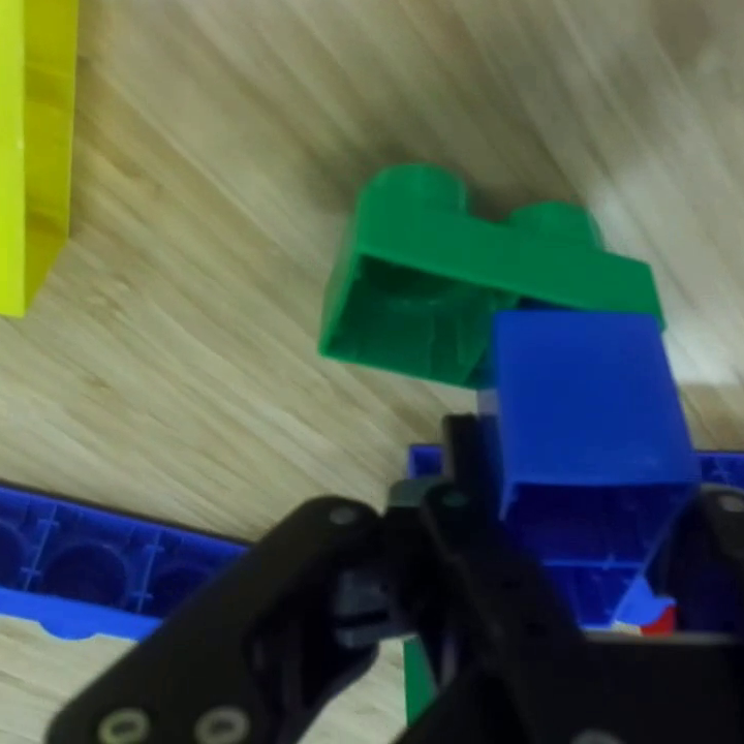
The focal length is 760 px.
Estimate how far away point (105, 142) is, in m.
0.162
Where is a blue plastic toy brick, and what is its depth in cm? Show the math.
Location: (19, 554)
Edges: (54, 635), (86, 506)
Size in the image = √((86 − 54)² + (635 − 506)²) = 133 px
Real size ≈ 4.1 cm
Depth = focal length × real size ÷ size in the image = 760 × 4.1 ÷ 133 = 23.4 cm
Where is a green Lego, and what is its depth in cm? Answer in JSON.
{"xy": [436, 267], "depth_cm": 14.5}
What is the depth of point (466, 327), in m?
0.172
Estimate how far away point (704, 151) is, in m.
0.170
